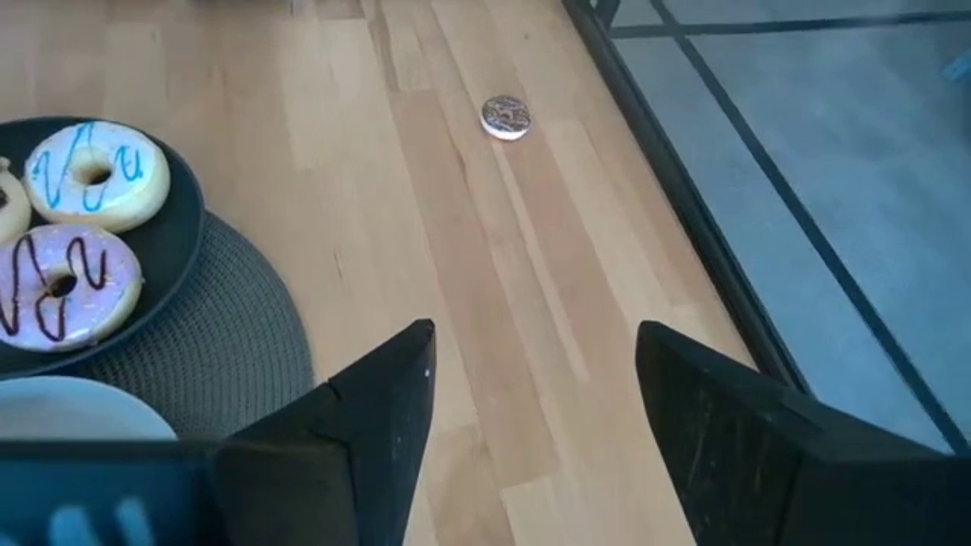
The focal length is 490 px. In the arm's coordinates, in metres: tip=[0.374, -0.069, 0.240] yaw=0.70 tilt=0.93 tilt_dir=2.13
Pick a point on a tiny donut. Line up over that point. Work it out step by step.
Tiny donut: pixel (96, 182)
Where the gripper would land: (427, 497)
Error right in the picture: about -0.252 m
Error up in the picture: about 0.190 m
Picture right, in the arm's axes = (cos(yaw), sin(yaw)) = (cos(0.70), sin(0.70)) = (0.765, 0.644)
Picture up, in the arm's axes = (-sin(yaw), cos(yaw)) = (-0.644, 0.765)
Move = error right * picture right + error up * picture up = -0.252 * (0.765, 0.644) + 0.190 * (-0.644, 0.765) = (-0.315, -0.017) m
Goal = tip + move = (0.374, -0.069) + (-0.315, -0.017) = (0.059, -0.086) m
Length of the move = sqrt((-0.315)^2 + (-0.017)^2) = 0.315 m
Lined up before moving (within 0.02 m)? 0.315 >= 0.02, so no
